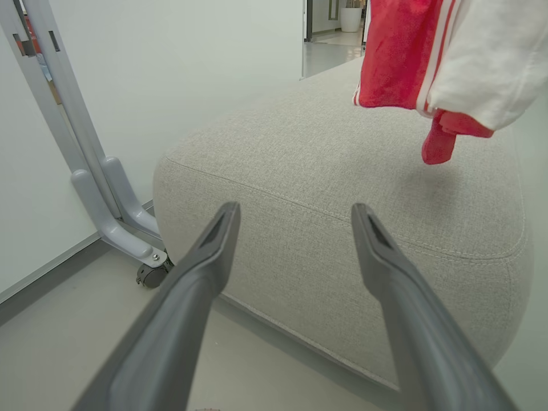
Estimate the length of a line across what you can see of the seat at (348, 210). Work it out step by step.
Real span ≈ 48.3 cm
Opposite edges: (189, 135), (529, 296)
Span in the image = sqrt((529 - 189)^2 + (296 - 135)^2) = 376 px
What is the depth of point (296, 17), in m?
1.111
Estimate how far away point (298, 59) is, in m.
1.213
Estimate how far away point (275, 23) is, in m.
1.007
